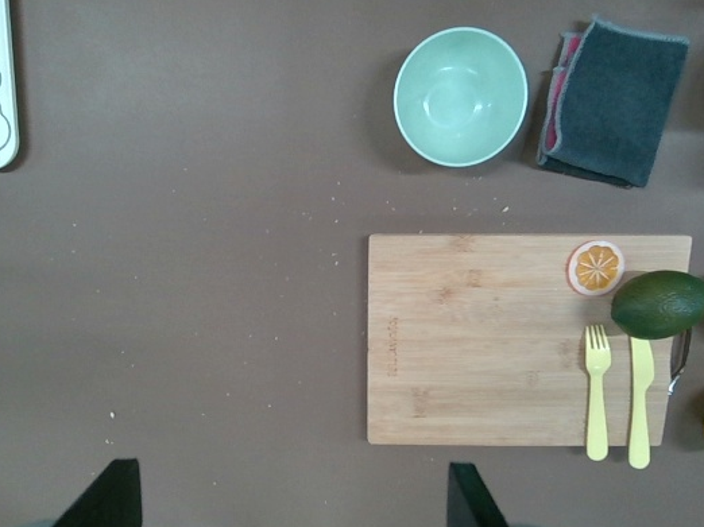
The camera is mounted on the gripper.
left or right of the gripper, the cutting board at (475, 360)?
right
From where this photo was taken, how far away is the cutting board in millimetres? Roughly is fine.
564 mm
